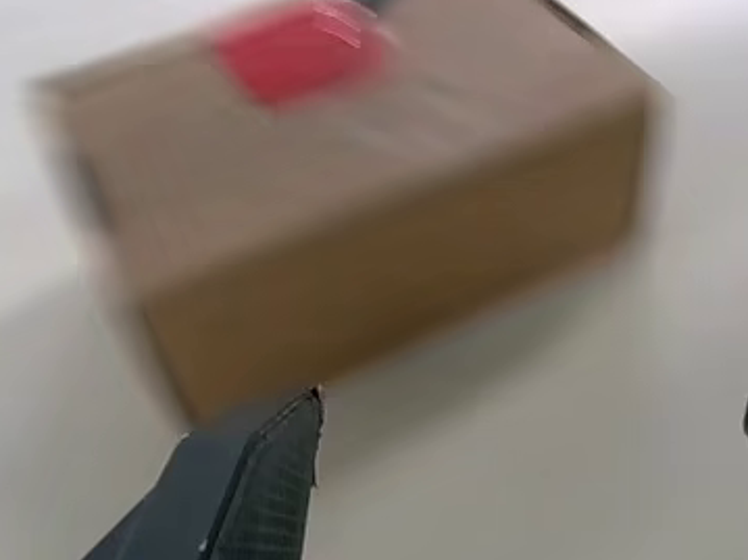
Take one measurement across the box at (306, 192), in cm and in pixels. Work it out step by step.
Actual span ≈ 15.3 cm
Endpoints: (109, 255), (651, 83)
Span in pixels = √((651 − 109)² + (255 − 83)²) = 569 px
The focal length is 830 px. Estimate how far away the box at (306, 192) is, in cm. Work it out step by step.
Depth = focal length × actual span ÷ span in pixels = 830 × 15.3 ÷ 569 = 22.3 cm
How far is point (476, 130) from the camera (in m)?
0.225
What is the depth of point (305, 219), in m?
0.207
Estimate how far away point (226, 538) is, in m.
0.066
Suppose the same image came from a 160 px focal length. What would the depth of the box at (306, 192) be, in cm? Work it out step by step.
Depth = focal length × actual span ÷ span in pixels = 160 × 15.3 ÷ 569 = 4.3 cm
